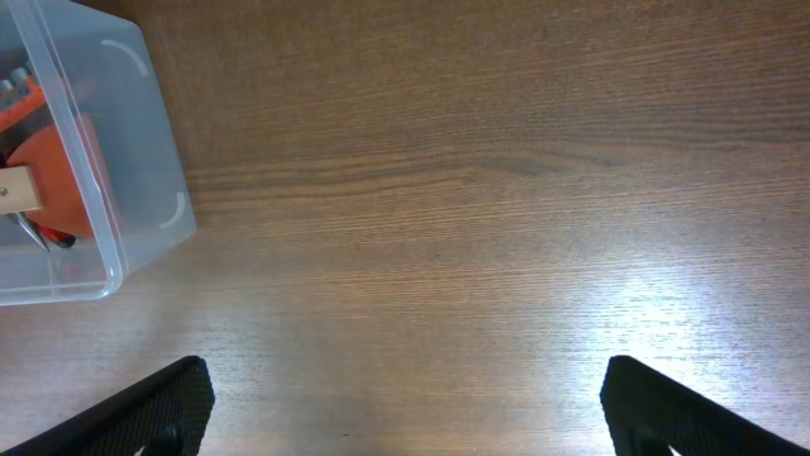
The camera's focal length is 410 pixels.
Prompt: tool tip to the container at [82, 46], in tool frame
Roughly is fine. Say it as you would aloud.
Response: Nineteen centimetres left, then seven centimetres up, then nineteen centimetres forward

